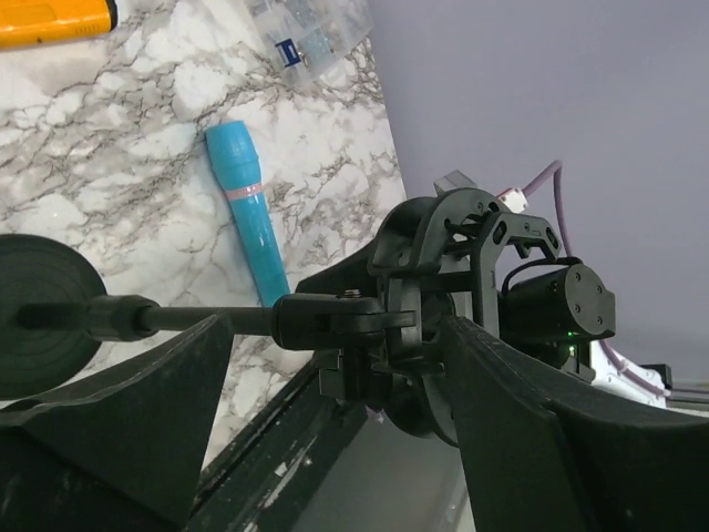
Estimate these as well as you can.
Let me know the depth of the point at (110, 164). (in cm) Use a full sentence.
The camera is separated from the point at (110, 164) by 34.6 cm.
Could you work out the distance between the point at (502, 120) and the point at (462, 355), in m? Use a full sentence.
In the real scene, the point at (502, 120) and the point at (462, 355) are separated by 0.676 m, point to point.
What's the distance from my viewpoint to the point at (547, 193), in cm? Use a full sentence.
The range from the camera to the point at (547, 193) is 71.6 cm.
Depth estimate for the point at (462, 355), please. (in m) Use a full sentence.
The point at (462, 355) lies at roughly 0.120 m from the camera.
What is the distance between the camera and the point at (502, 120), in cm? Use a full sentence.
From the lens, the point at (502, 120) is about 70.4 cm away.
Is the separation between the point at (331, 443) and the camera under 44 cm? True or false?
false
